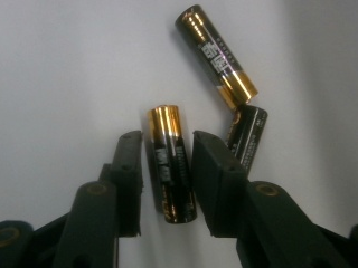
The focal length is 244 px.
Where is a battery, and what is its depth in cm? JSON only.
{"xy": [171, 164], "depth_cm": 9.6}
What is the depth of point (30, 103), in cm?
10.9
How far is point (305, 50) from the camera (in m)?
0.122
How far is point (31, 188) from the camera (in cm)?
10.7
